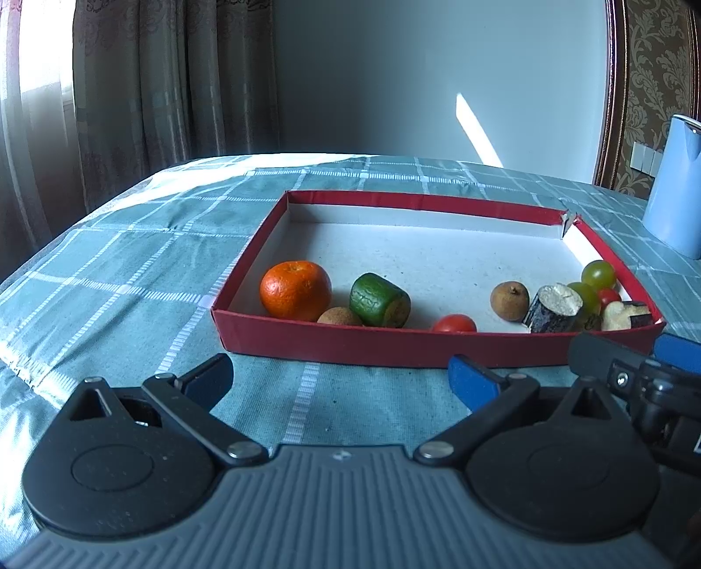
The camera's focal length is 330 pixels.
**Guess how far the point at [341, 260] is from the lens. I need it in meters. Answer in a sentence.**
It's roughly 0.267 m from the lens.

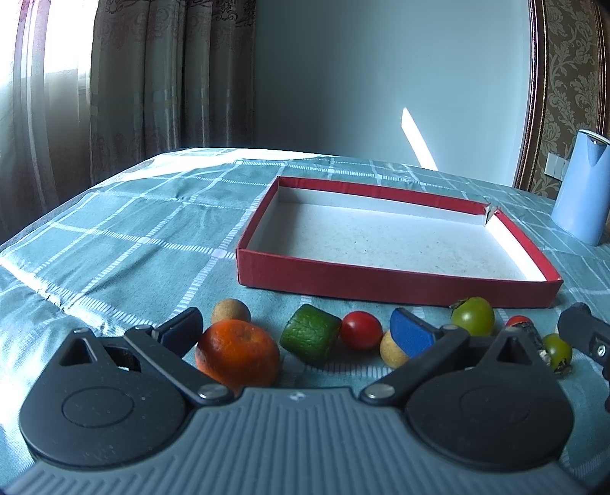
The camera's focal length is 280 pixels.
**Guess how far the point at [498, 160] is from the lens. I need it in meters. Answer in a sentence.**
It's roughly 0.905 m from the lens.

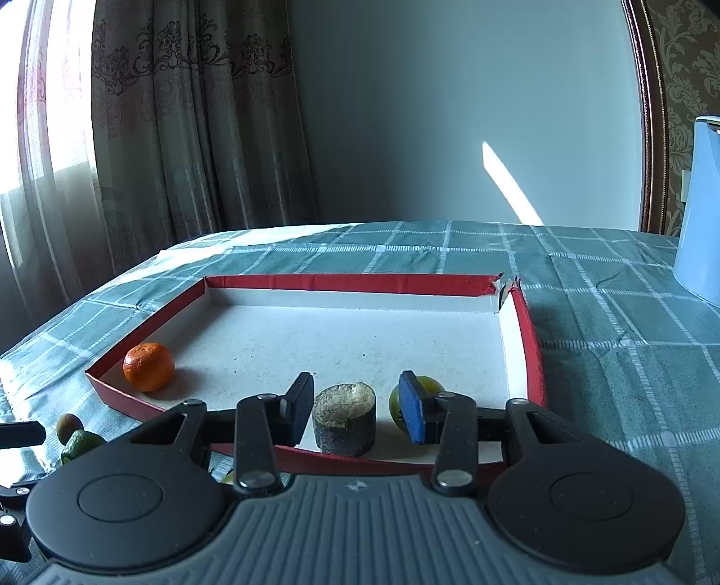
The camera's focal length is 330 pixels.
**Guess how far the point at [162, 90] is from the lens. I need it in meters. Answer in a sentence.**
It's roughly 0.707 m from the lens.

